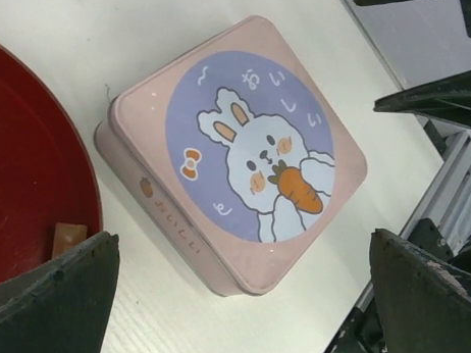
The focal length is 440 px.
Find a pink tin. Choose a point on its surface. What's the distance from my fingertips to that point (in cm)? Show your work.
Where the fingertips would meet: pixel (242, 239), depth ~ 14.9 cm
Pink tin: pixel (227, 147), depth ~ 34.8 cm
Forward = object depth - fingertip depth = 34.8 - 14.9 = 19.9 cm
Right of the fingertips ~ -1.5 cm
Down from the fingertips ~ -4.8 cm
Straight-line distance = sqrt(forward**2 + right**2 + down**2) = sqrt(19.9**2 + (-1.5)**2 + (-4.8)**2) = 20.5 cm
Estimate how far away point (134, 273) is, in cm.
33.9
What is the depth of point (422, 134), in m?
0.62
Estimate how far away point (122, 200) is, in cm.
34.9
